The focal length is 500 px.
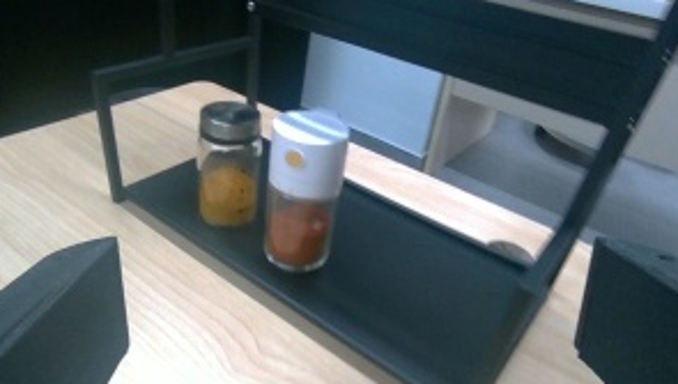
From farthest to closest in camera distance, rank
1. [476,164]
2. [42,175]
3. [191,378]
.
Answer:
[476,164] > [42,175] > [191,378]

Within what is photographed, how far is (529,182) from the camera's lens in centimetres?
195.7

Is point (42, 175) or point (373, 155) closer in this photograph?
point (42, 175)

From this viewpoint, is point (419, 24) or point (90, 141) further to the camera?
point (90, 141)

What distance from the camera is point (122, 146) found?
2.158ft

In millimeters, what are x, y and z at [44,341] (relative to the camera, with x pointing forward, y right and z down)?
(66, -41, 21)

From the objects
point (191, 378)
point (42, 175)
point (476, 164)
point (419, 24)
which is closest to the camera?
point (191, 378)

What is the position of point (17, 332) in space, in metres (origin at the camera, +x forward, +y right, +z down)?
(0.061, -0.042, 0.018)

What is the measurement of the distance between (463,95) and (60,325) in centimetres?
174.7

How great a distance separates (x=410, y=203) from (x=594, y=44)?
11.20 inches

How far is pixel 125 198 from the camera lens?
54.1 centimetres

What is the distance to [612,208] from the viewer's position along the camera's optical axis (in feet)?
6.232

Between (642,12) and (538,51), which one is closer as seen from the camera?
(538,51)

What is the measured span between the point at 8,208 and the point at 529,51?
1.712 feet

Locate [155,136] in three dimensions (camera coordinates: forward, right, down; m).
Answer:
(0.691, -0.258, -0.077)

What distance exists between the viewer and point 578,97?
1.244 ft

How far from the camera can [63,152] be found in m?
0.616

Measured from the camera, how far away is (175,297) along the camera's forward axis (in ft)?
1.379

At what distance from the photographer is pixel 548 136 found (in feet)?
7.802

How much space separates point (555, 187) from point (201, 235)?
1.745 meters

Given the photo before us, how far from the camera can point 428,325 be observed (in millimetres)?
423

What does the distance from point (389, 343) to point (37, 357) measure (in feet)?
1.170
